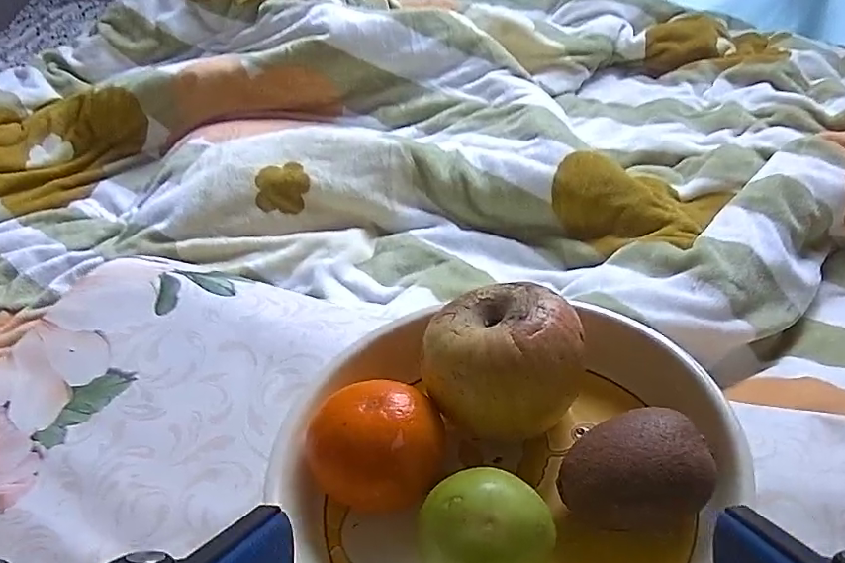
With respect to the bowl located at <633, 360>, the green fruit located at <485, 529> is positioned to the left in the frame.
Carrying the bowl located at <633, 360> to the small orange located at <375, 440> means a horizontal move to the left in the frame.
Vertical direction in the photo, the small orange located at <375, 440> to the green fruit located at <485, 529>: down.
